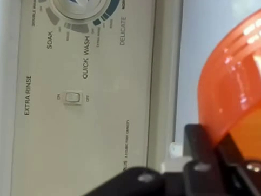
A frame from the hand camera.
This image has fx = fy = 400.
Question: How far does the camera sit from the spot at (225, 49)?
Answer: Along the camera's viewing axis, the spot at (225, 49) is 0.157m out.

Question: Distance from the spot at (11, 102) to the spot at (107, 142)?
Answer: In the real scene, the spot at (107, 142) and the spot at (11, 102) are separated by 0.115m, point to point.

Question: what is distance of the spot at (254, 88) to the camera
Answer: Judging by eye, the spot at (254, 88) is 0.136m from the camera.

